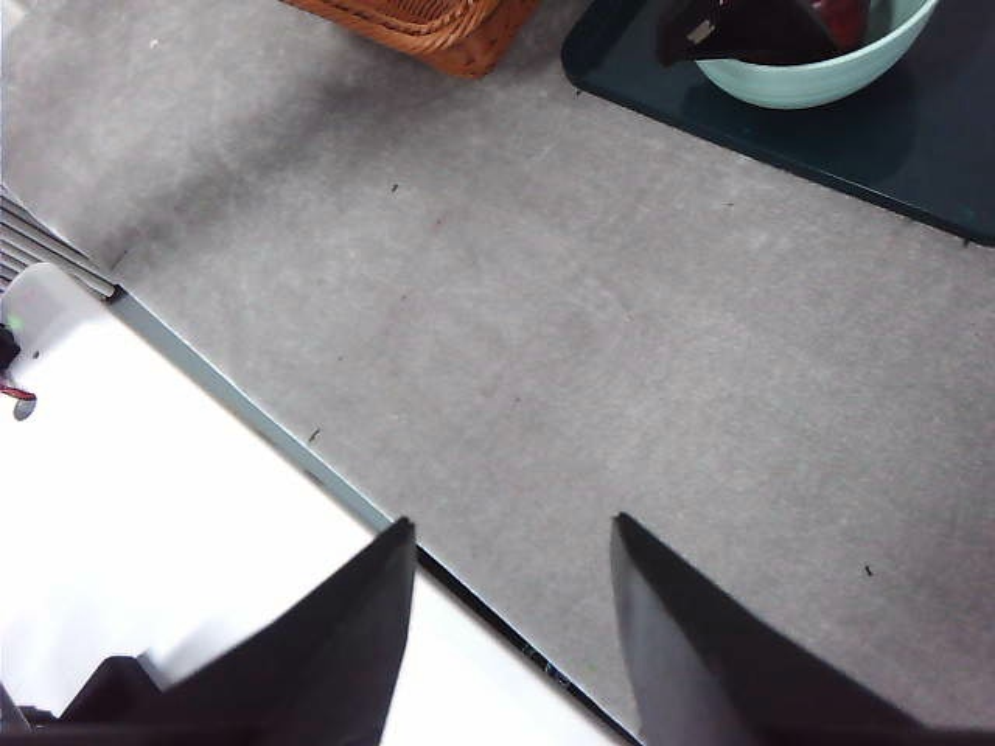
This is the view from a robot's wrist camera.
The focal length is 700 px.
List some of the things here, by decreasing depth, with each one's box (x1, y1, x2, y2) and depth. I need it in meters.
light green bowl: [698, 0, 939, 109]; 0.332 m
black tray: [563, 0, 995, 246]; 0.324 m

